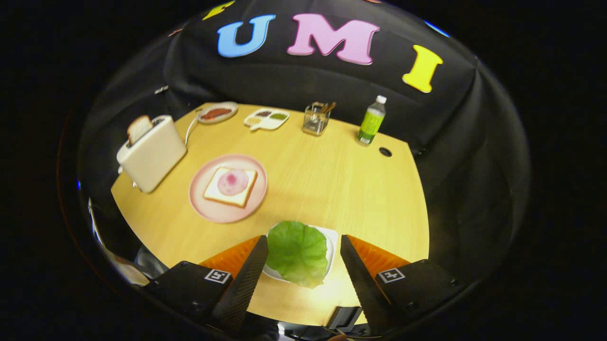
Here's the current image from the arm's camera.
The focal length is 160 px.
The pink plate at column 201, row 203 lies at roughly 0.294 m from the camera.
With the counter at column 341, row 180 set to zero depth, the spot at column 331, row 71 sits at 0.101 m.
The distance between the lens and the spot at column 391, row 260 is 0.086 m.
